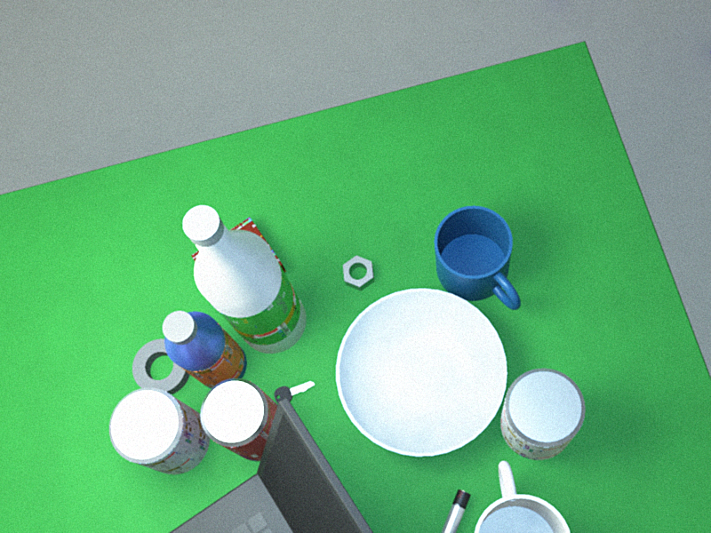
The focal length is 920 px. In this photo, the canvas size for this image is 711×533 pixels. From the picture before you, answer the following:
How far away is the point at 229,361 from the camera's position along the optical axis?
94.8cm

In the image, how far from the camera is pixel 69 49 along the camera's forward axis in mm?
2203

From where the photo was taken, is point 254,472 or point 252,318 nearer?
point 252,318

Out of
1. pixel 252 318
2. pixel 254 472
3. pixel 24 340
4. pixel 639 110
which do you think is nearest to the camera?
pixel 252 318

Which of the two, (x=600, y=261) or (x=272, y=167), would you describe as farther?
(x=272, y=167)

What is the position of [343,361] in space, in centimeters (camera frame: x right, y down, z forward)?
(-1.3, 10.0, 96.6)

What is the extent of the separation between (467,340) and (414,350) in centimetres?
5.9

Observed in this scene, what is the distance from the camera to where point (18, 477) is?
100.2 centimetres

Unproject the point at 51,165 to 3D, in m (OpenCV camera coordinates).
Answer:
(-0.698, -0.231, 2.106)

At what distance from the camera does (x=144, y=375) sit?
1.004 m

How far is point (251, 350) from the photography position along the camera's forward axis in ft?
3.345

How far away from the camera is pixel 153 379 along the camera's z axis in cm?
100.1

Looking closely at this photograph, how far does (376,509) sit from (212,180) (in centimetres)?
42.6

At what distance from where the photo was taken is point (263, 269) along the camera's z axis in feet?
2.736

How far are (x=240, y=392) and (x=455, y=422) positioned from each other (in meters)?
0.232

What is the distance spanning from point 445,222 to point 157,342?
0.343 metres

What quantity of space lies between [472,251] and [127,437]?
1.371 ft

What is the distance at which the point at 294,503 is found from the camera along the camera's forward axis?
2.901 feet

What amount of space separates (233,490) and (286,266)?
25.4 cm

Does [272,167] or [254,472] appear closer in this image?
[254,472]

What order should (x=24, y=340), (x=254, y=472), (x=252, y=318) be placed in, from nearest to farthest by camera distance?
(x=252, y=318), (x=254, y=472), (x=24, y=340)

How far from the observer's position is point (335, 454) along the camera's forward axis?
973 mm

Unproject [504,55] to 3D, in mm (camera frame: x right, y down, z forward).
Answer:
(335, -476, 2069)
